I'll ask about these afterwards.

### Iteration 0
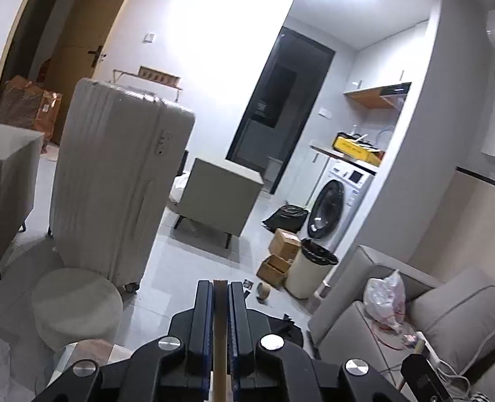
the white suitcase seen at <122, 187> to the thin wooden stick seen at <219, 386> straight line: 28.8 inches.
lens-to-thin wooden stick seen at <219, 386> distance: 4.1 inches.
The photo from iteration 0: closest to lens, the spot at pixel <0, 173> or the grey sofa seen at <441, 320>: The spot at pixel <0, 173>.
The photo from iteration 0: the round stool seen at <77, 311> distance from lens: 22.6 inches.

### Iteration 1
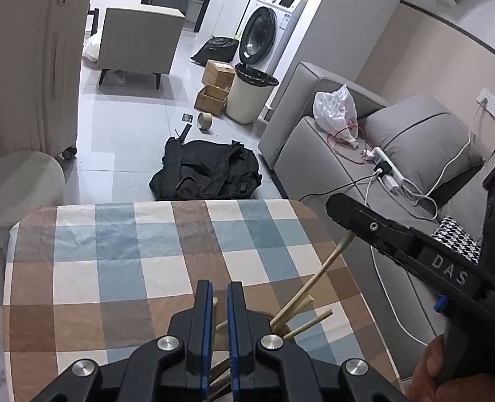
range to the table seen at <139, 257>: 14.1 inches.
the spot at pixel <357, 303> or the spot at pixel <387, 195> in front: The spot at pixel <357, 303>.
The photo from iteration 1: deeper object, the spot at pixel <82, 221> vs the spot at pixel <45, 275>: The spot at pixel <82, 221>.
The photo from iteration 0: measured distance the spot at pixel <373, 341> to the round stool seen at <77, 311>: 36.4 inches.
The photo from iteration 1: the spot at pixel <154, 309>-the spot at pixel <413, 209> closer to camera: The spot at pixel <154, 309>.
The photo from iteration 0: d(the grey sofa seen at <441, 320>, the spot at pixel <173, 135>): 46.9 inches.
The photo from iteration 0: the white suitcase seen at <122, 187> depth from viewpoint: 28.8 inches.
